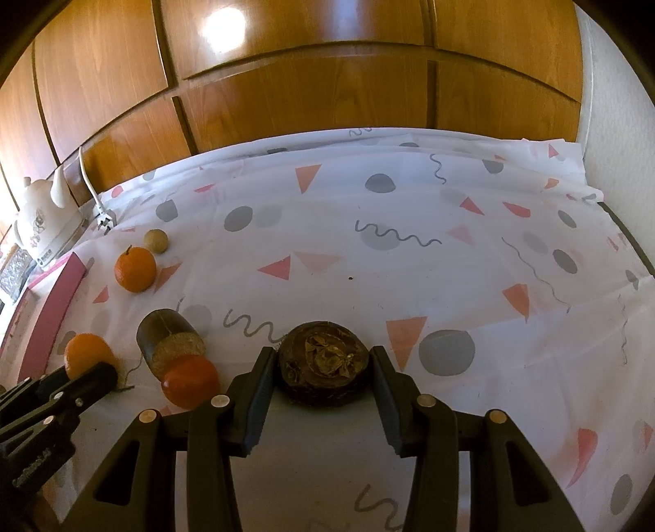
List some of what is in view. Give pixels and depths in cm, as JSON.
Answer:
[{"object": "small red-orange tomato", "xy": [190, 381], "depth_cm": 10.0}]

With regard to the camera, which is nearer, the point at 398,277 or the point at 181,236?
the point at 398,277

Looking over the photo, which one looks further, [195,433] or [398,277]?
[398,277]

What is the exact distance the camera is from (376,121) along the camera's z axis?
1.031 ft

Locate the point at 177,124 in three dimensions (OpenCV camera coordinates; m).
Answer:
(-0.234, -0.263, 0.298)

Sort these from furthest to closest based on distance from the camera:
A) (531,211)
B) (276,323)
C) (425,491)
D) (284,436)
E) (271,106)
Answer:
1. (271,106)
2. (531,211)
3. (276,323)
4. (284,436)
5. (425,491)

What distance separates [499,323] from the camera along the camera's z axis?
12.1cm

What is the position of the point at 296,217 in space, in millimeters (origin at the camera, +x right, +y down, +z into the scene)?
(-22, -58, 210)

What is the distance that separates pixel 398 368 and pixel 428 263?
0.263ft

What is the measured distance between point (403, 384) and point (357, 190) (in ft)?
0.62

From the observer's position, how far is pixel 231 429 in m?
0.07

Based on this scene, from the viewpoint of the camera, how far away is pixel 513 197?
20.6 centimetres

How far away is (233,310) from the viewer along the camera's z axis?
6.00 inches

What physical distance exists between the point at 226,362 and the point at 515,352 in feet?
0.53

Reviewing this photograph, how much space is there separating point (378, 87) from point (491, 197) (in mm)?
226

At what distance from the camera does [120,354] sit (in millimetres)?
132

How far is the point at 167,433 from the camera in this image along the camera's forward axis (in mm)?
61

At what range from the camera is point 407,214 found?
0.651 ft
